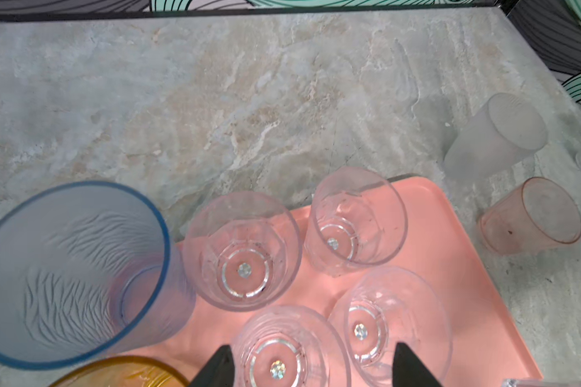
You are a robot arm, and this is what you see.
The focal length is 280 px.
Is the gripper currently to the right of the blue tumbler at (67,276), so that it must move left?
Yes

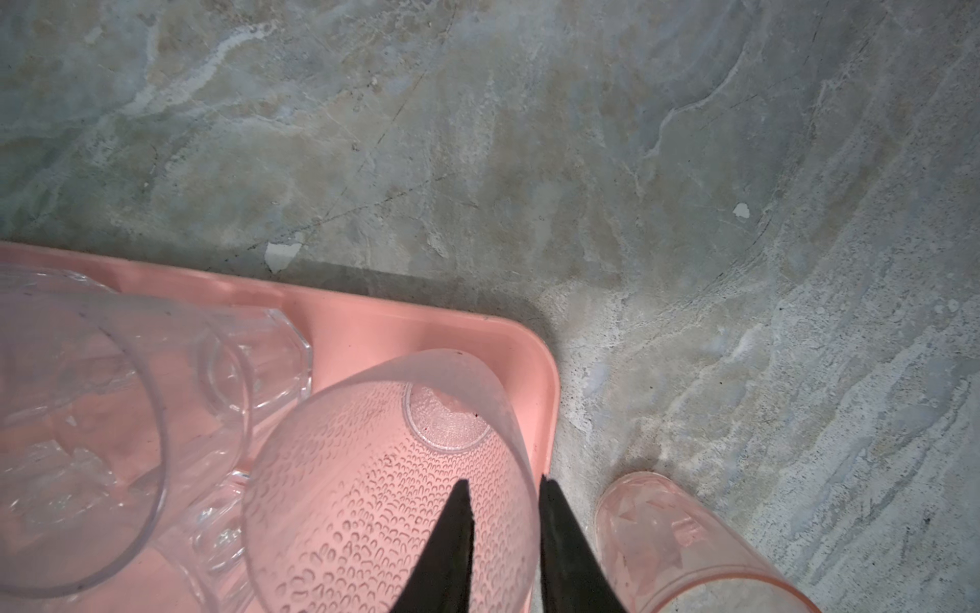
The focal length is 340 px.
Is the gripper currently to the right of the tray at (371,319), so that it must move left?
Yes

